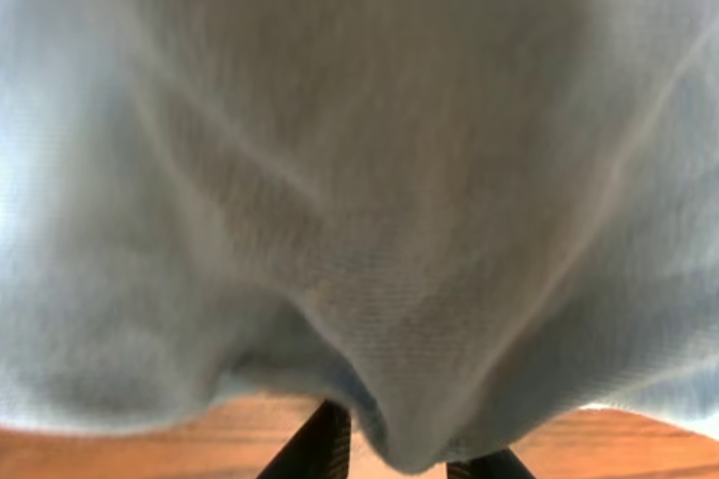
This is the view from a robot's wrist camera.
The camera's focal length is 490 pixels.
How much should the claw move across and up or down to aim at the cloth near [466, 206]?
1.0 centimeters to the right and 4.9 centimeters up.
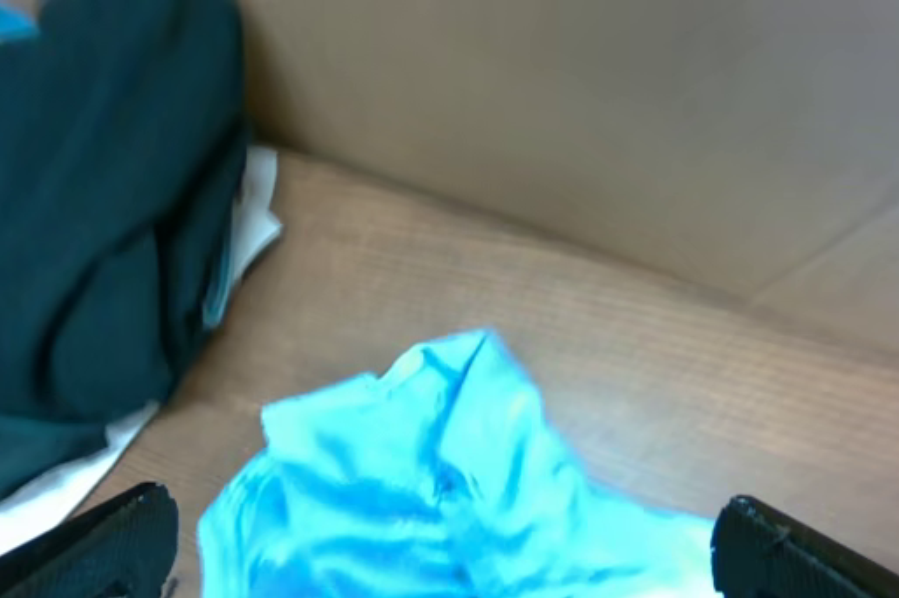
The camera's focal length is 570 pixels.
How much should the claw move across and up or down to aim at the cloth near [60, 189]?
14.6 centimeters to the left and 2.2 centimeters up.
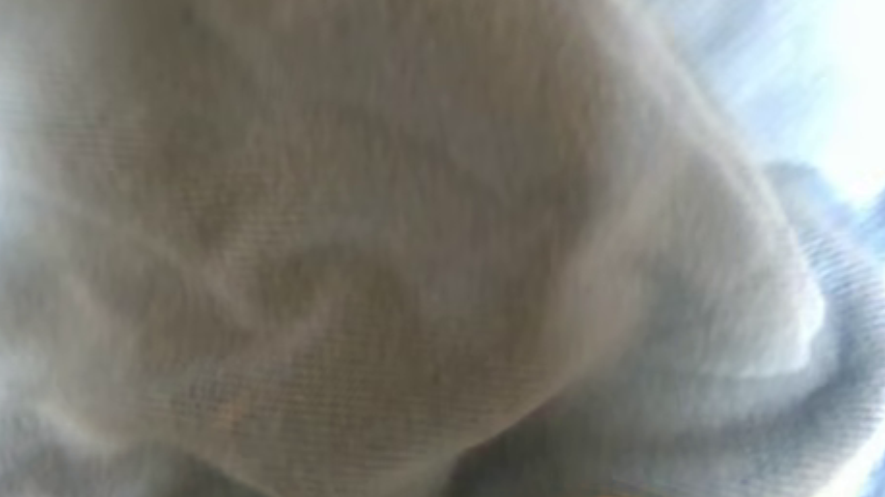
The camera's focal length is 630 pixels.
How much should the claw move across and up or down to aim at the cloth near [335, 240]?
1.1 centimeters to the left and 4.0 centimeters up.
